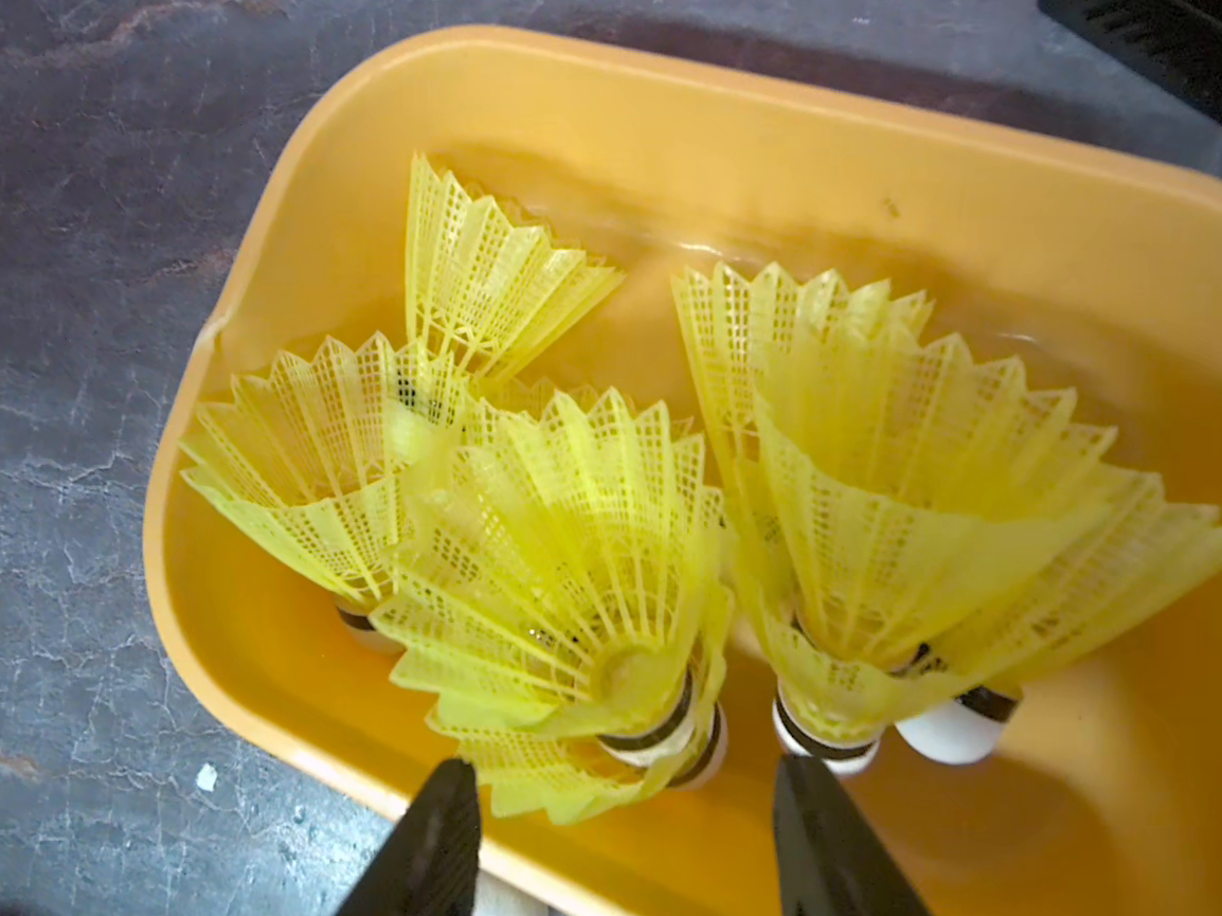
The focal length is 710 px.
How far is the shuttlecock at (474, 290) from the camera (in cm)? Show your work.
Actual size ~ 4.4 cm
Opposite edges: (436, 357), (518, 216)
Apparent size = sqrt((518 - 436)**2 + (357 - 216)**2) = 163 px
Distance from the camera = focal length * actual size / apparent size = 710 * 4.4 / 163 = 19.2 cm
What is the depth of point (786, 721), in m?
0.170
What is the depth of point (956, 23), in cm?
22.4
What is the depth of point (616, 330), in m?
0.220
